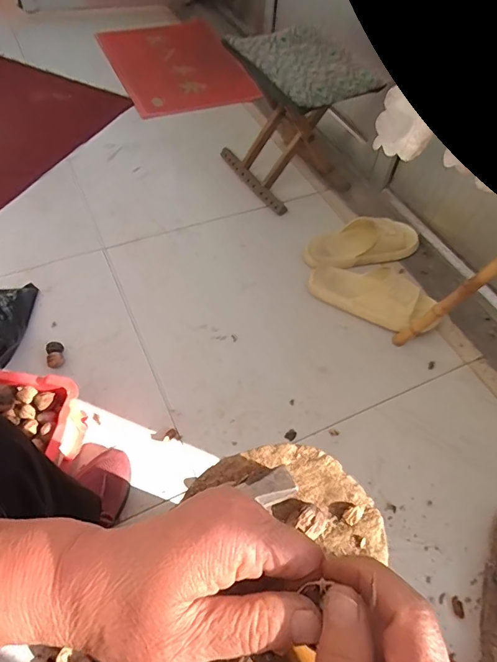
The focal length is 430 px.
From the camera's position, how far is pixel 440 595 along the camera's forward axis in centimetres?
66.5

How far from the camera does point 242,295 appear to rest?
967 millimetres

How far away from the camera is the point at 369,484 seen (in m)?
0.756

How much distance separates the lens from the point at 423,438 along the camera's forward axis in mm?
810

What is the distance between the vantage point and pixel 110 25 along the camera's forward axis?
163.0cm

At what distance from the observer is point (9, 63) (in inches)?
57.11

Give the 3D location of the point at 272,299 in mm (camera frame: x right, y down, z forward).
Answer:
(53, -70, 963)

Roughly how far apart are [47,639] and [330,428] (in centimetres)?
67.4

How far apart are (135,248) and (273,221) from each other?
0.355 metres

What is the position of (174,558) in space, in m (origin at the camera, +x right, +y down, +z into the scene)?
(-0.030, 0.093, 0.177)

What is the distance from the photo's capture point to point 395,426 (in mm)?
819

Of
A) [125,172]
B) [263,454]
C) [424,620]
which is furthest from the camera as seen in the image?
[125,172]

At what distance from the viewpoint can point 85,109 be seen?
135.4 centimetres

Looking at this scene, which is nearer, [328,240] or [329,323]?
[329,323]

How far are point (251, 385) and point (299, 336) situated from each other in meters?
0.149

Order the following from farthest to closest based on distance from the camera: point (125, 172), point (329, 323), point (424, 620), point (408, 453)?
1. point (125, 172)
2. point (329, 323)
3. point (408, 453)
4. point (424, 620)

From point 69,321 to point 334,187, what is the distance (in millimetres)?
811

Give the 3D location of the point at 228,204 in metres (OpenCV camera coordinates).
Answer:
(-0.054, -0.335, 1.148)

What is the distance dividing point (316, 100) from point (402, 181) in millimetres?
330

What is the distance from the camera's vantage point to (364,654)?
16.2 centimetres

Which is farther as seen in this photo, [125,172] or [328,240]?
[125,172]

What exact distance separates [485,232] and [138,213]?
0.834 meters

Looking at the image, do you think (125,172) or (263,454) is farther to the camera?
(125,172)
